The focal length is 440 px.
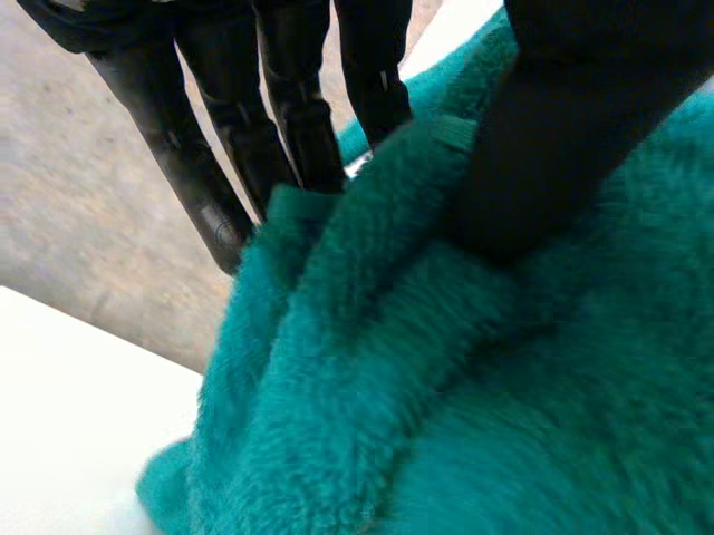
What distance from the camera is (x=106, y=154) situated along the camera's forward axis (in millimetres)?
414

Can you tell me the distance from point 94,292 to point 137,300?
0.04 m

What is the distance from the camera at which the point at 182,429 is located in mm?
357

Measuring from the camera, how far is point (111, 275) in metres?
0.43

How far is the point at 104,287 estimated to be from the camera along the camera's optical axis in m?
0.43

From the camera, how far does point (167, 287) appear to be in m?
0.45

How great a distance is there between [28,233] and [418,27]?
0.45m

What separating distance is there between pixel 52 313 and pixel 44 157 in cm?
14.4

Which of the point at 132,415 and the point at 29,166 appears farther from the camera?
the point at 29,166

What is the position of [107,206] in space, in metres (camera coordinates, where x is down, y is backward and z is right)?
(-0.063, -0.422, -0.243)

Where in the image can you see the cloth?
(447, 389)

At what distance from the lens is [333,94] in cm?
47.0

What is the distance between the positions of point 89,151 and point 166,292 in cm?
15.3

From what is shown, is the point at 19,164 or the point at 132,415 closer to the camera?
the point at 132,415

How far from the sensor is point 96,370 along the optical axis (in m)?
0.36

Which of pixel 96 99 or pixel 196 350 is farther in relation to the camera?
pixel 196 350

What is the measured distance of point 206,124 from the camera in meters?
0.44

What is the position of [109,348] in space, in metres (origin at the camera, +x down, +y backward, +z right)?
(0.072, -0.408, -0.233)
